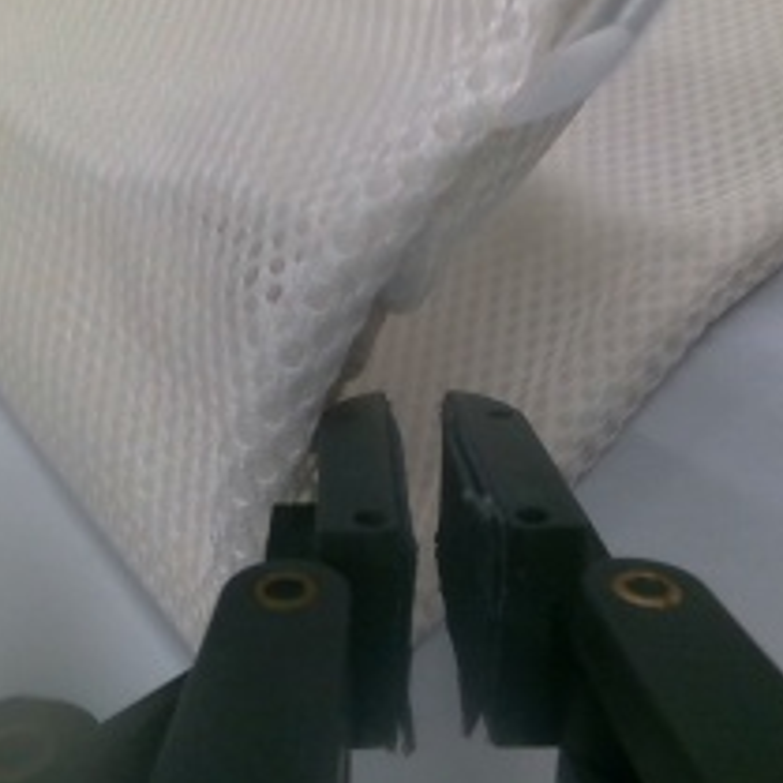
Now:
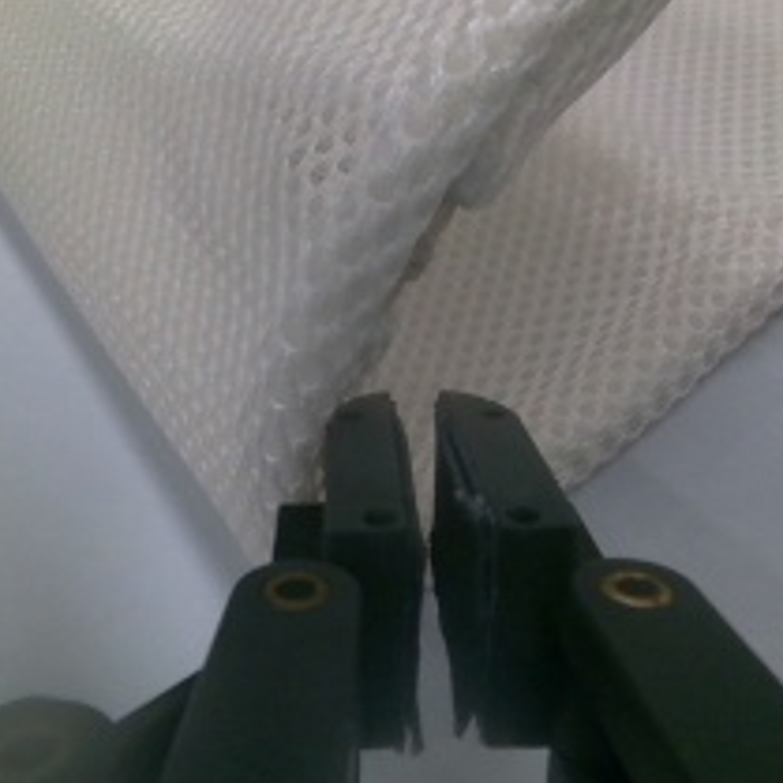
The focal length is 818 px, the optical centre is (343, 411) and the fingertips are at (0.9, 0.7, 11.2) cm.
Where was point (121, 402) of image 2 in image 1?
[81, 514]
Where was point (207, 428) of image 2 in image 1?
[170, 534]
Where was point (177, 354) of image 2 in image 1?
[135, 462]
